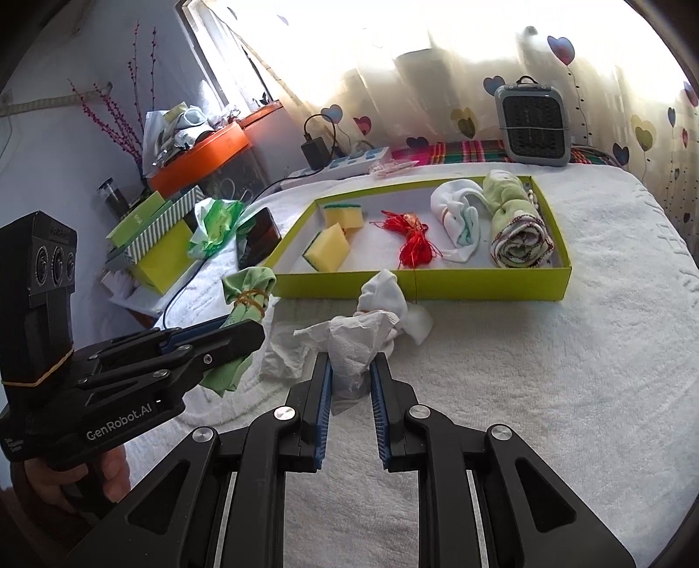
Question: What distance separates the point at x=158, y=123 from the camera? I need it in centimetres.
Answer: 45.9 cm

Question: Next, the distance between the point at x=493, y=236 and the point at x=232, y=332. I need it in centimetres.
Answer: 19.3 cm

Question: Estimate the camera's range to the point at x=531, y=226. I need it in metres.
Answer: 0.155 m

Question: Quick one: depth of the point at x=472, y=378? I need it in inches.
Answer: 6.0 in

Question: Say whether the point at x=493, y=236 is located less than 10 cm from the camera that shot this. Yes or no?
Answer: no

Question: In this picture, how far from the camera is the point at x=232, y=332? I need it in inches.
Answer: 5.3 in

